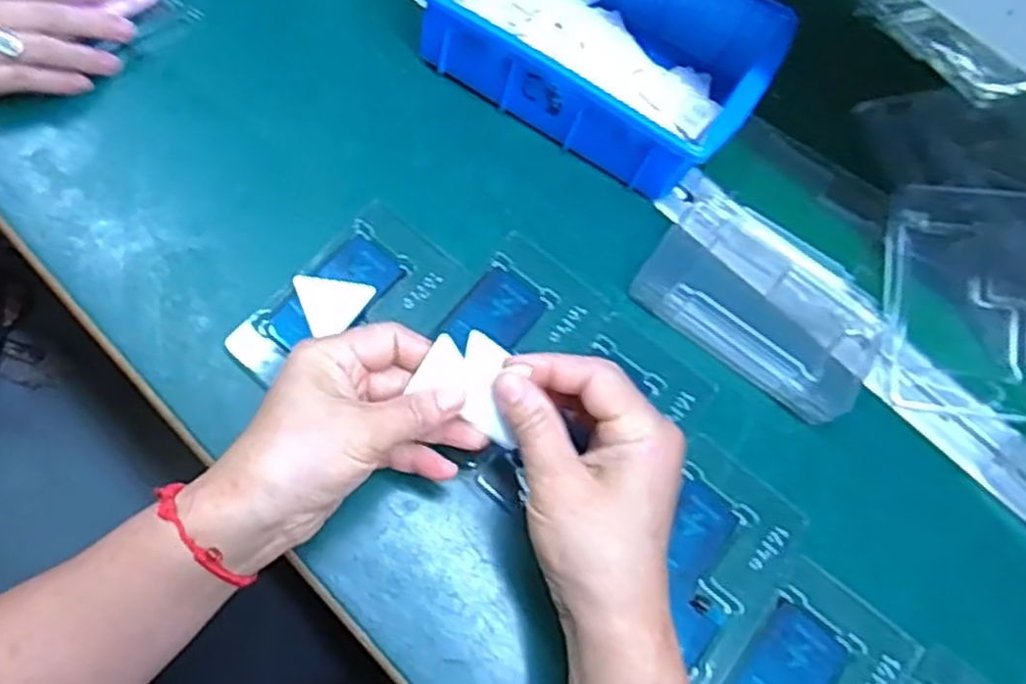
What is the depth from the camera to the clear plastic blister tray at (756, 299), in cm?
44.3
